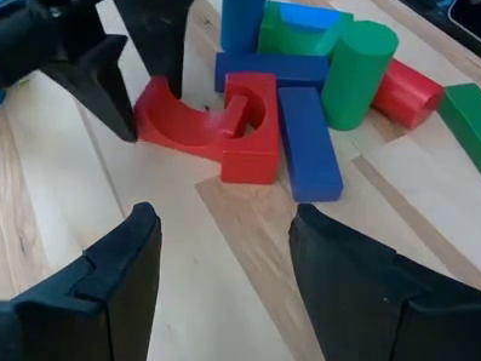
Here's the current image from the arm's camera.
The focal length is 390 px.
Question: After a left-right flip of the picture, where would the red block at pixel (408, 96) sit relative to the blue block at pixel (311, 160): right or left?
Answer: Left.

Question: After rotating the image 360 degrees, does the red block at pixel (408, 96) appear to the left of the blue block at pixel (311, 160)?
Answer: No.

